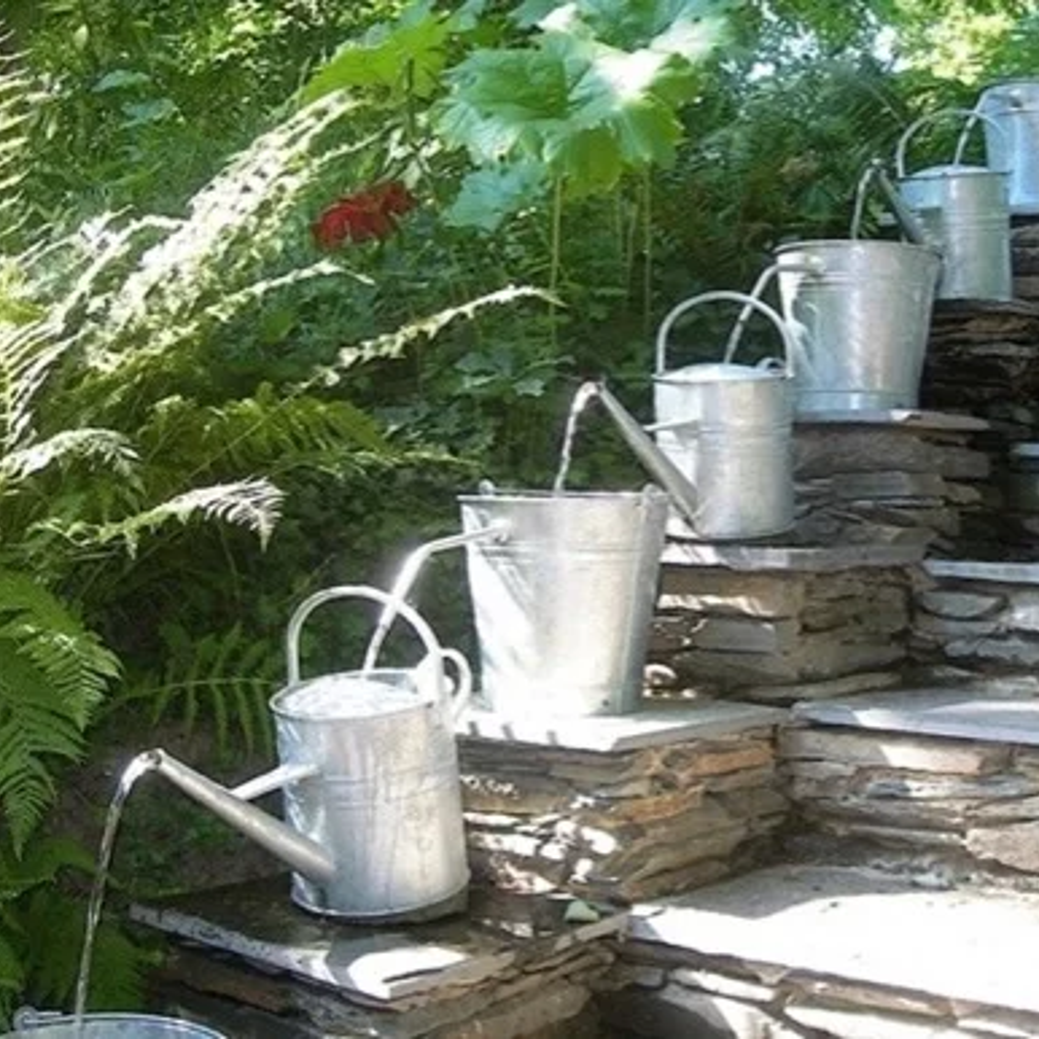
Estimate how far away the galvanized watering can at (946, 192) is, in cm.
324.4
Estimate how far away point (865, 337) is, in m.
2.887
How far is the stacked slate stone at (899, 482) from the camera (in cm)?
289.5
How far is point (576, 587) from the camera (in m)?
2.357
